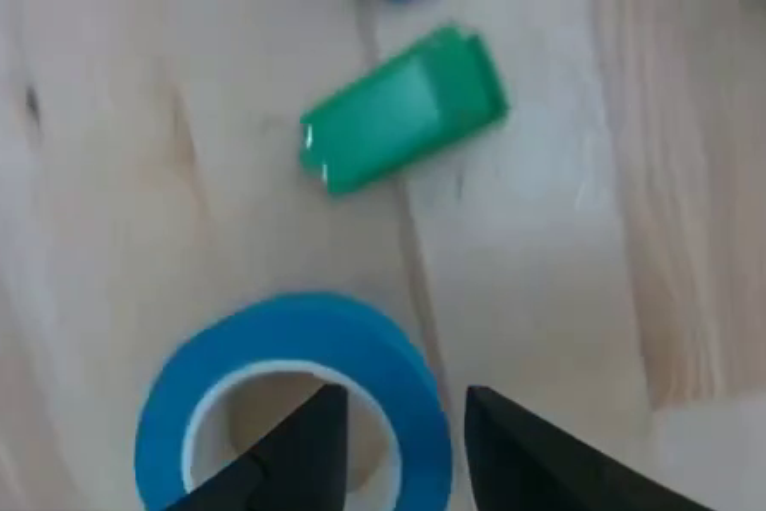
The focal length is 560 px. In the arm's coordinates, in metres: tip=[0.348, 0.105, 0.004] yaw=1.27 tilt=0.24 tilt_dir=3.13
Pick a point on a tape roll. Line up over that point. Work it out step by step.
Tape roll: at (314, 333)
Spot straight below the gripper: (409, 404)
Error right in the image ~ -0.018 m
Error up in the image ~ 0.013 m
Image right, in the arm's axes = (cos(yaw), sin(yaw)) = (cos(1.27), sin(1.27)) = (0.296, 0.955)
Image up, in the arm's axes = (-sin(yaw), cos(yaw)) = (-0.955, 0.296)
Move = error right * image right + error up * image up = -0.018 * (0.296, 0.955) + 0.013 * (-0.955, 0.296) = (-0.018, -0.013) m
Target = tip + move = (0.348, 0.105) + (-0.018, -0.013) = (0.330, 0.092) m
Distance to move = sqrt((-0.018)**2 + (-0.013)**2) = 0.022 m
Lined up before moving (within 0.02 m)? 0.022 >= 0.02, so no
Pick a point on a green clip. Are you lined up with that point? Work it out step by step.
Green clip: at (429, 96)
Spot straight below the gripper: (409, 404)
Error right in the image ~ 0.002 m
Error up in the image ~ 0.056 m
Image right, in the arm's axes = (cos(yaw), sin(yaw)) = (cos(1.27), sin(1.27)) = (0.296, 0.955)
Image up, in the arm's axes = (-sin(yaw), cos(yaw)) = (-0.955, 0.296)
Move = error right * image right + error up * image up = 0.002 * (0.296, 0.955) + 0.056 * (-0.955, 0.296) = (-0.053, 0.018) m
Target = tip + move = (0.348, 0.105) + (-0.053, 0.018) = (0.295, 0.123) m
Distance to move = sqrt((-0.053)**2 + 0.018**2) = 0.056 m
Lined up (within 0.02 m)? 0.056 >= 0.02, so no
